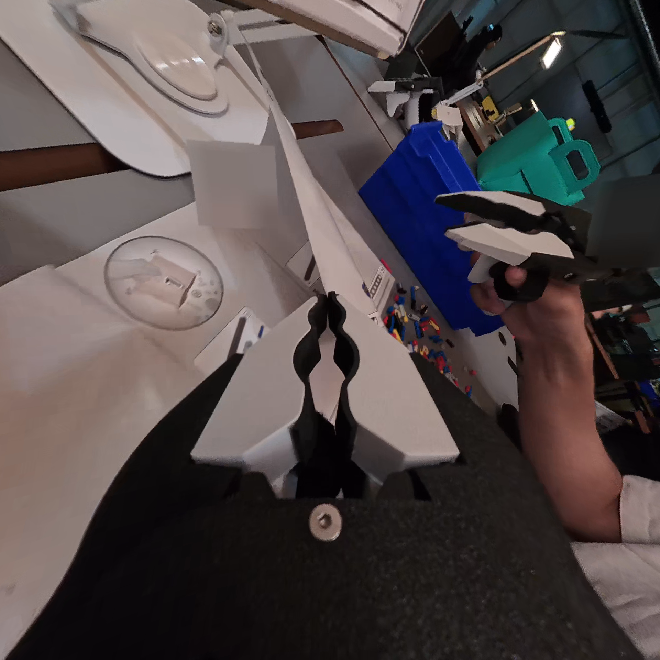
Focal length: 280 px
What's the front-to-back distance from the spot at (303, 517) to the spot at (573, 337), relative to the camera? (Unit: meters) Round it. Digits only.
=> 0.22
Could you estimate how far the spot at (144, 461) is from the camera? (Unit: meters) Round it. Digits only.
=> 0.06
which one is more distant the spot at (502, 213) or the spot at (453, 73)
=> spot at (453, 73)
